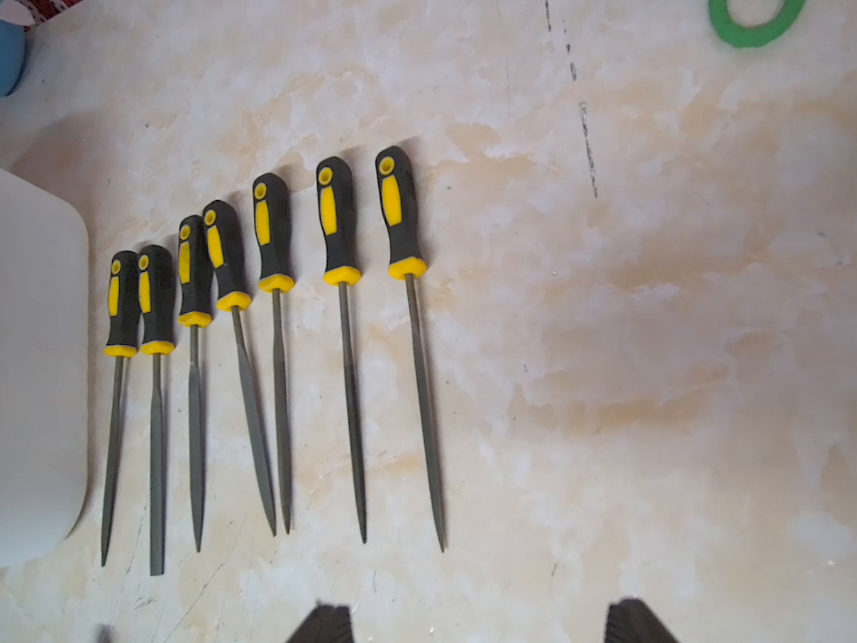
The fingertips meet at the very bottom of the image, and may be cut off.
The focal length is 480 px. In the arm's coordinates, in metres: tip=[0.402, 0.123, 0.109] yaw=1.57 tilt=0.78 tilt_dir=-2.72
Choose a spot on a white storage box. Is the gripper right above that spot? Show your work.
White storage box: at (21, 393)
Spot straight below the gripper: (570, 570)
Offset right in the picture: about -0.291 m
Offset up in the picture: about 0.075 m
Picture right, in the arm's axes = (cos(yaw), sin(yaw)) = (cos(1.57), sin(1.57)) = (0.001, 1.000)
Picture up, in the arm's axes = (-sin(yaw), cos(yaw)) = (-1.000, 0.001)
Move = offset right * picture right + offset up * picture up = -0.291 * (0.001, 1.000) + 0.075 * (-1.000, 0.001) = (-0.075, -0.291) m
New position = tip + move = (0.402, 0.123) + (-0.075, -0.291) = (0.327, -0.168) m
Length of the move = sqrt((-0.075)^2 + (-0.291)^2) = 0.301 m
Lined up (within 0.02 m)? 0.301 >= 0.02, so no
